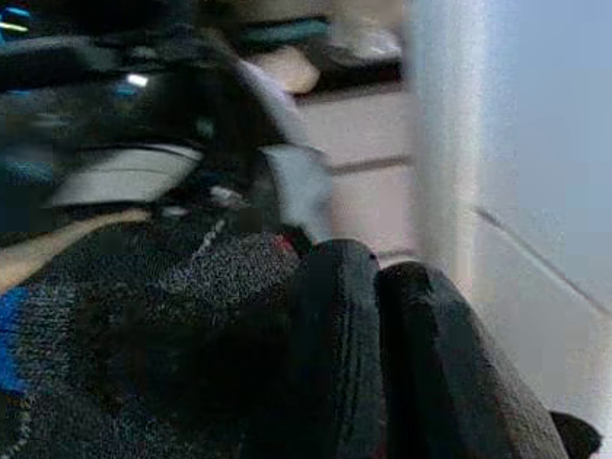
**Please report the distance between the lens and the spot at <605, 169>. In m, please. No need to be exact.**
Somewhere near 0.23 metres.

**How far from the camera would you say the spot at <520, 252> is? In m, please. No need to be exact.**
Depth: 0.31 metres.

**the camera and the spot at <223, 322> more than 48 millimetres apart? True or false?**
True.

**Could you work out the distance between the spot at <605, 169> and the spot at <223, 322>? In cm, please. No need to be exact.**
19 centimetres

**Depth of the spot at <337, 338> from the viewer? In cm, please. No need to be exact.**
Roughly 7 centimetres.

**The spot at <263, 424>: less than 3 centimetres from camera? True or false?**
False.

